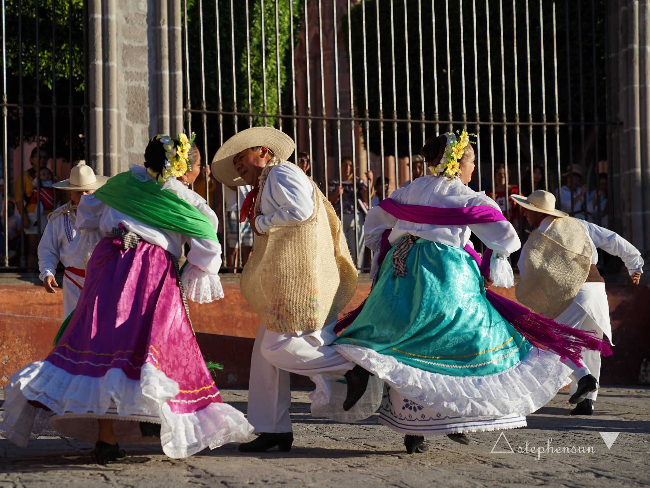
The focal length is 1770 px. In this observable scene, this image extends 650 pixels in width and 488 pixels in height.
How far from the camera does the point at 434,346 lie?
9.83 metres

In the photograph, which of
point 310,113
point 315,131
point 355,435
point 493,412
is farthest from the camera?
point 315,131

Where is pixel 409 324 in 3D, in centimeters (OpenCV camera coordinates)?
(48, 45, 996)

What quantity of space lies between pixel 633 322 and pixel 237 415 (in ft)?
36.6

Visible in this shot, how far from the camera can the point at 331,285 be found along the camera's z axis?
10266 mm

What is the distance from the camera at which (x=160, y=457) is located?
9.42m

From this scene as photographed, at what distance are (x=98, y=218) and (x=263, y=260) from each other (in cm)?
97

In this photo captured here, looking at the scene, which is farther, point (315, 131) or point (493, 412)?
point (315, 131)

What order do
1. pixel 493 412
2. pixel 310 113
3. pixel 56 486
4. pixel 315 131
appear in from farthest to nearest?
pixel 315 131 → pixel 310 113 → pixel 493 412 → pixel 56 486

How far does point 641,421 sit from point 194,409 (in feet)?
16.6

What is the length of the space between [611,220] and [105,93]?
649 cm

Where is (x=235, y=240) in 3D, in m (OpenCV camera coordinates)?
(-0.96, -0.04, 18.99)

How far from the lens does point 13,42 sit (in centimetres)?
2265

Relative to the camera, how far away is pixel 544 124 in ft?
65.8

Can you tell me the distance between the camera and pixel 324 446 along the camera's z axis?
10242 millimetres

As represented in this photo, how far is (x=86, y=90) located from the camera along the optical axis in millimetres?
17033

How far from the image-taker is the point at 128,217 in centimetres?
955

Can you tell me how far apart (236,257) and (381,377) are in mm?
8650

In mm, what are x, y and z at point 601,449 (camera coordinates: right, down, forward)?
(1547, 1151, 9900)

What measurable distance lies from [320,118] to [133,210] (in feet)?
28.9

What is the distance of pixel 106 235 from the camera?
9.57 metres

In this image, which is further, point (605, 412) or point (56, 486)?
point (605, 412)
